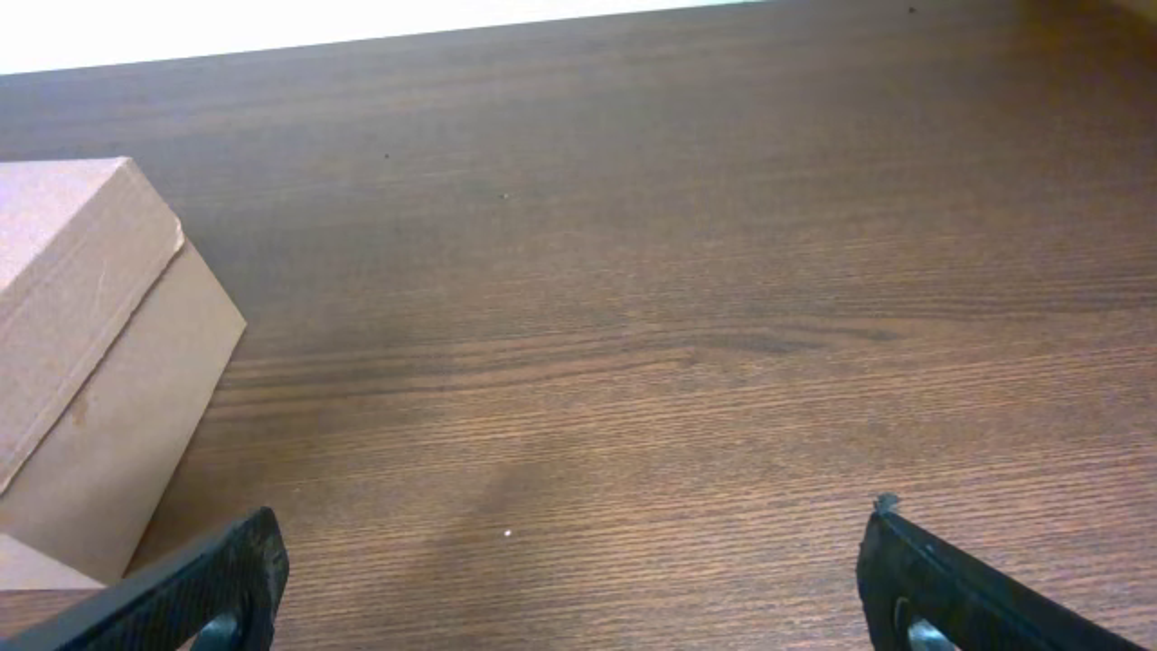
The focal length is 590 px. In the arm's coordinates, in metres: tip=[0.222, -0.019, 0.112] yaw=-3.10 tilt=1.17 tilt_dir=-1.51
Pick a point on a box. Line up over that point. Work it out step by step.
Box: pixel (85, 487)
Going straight down, the gripper lands: below the picture
Offset right in the picture ~ -0.177 m
Offset up in the picture ~ 0.056 m
Picture right, in the arm's axes = (cos(yaw), sin(yaw)) = (cos(-3.10), sin(-3.10)) = (-0.999, -0.042)
Picture up, in the arm's axes = (-sin(yaw), cos(yaw)) = (0.042, -0.999)
Move = offset right * picture right + offset up * picture up = -0.177 * (-0.999, -0.042) + 0.056 * (0.042, -0.999) = (0.179, -0.049) m
Target = tip + move = (0.222, -0.019) + (0.179, -0.049) = (0.401, -0.068) m
Length of the move = sqrt(0.179**2 + (-0.049)**2) = 0.186 m
Already lined up (within 0.02 m)? 0.186 >= 0.02, so no
